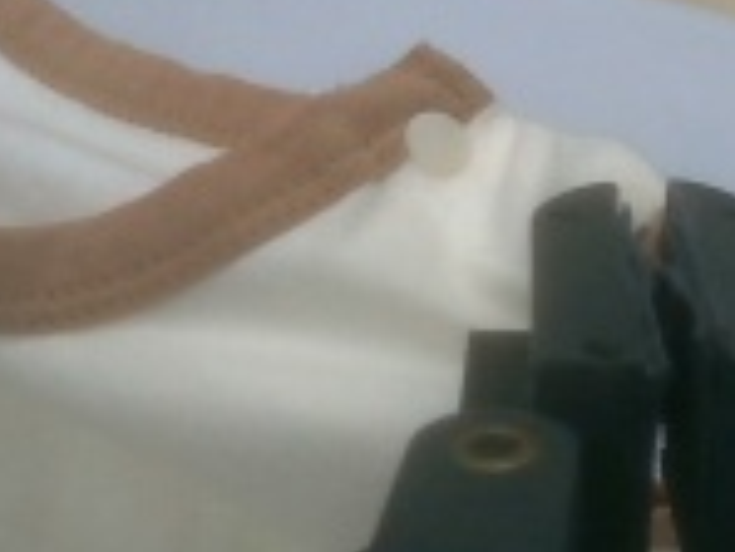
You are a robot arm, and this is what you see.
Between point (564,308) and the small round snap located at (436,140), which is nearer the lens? point (564,308)
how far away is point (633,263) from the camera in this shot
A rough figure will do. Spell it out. three inches
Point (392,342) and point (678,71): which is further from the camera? point (678,71)
